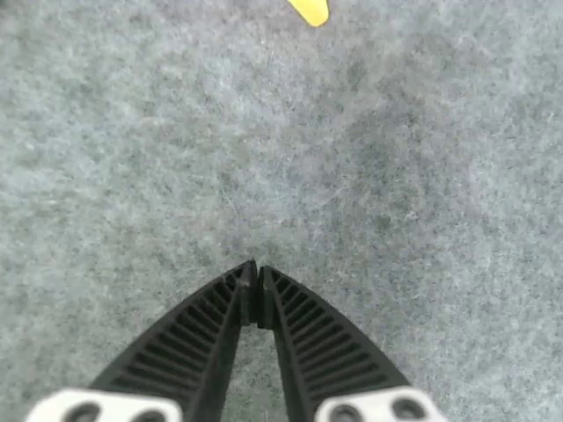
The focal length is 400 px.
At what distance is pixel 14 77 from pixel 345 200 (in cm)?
11.0

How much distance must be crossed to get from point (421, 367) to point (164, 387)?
105mm

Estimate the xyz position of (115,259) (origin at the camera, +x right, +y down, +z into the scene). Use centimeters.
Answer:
(-5.3, 1.5, 12.2)

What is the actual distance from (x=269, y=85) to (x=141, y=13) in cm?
4.6

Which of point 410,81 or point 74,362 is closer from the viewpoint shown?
point 74,362

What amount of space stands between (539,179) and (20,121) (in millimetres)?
189

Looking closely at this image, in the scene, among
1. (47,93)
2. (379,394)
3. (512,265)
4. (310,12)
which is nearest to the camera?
(379,394)

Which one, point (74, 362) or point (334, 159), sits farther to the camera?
point (334, 159)

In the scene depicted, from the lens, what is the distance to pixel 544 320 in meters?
0.164

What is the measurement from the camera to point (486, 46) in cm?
15.9

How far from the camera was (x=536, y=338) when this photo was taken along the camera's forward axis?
163mm

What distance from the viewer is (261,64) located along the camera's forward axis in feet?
0.446

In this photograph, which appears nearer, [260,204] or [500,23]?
[260,204]

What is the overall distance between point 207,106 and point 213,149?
0.047ft

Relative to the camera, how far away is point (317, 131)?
0.140 metres

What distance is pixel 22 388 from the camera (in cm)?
11.4

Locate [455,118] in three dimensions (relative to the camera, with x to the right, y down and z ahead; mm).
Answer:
(64, -36, 155)

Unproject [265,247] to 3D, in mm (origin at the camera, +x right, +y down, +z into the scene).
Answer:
(-8, 12, 134)

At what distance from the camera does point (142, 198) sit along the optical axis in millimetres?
124

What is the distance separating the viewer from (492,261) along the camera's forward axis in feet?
0.519

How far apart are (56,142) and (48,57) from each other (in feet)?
0.084

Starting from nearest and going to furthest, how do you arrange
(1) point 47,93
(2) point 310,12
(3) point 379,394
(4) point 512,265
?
1. (3) point 379,394
2. (1) point 47,93
3. (2) point 310,12
4. (4) point 512,265

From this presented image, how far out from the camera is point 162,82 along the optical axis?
127 mm
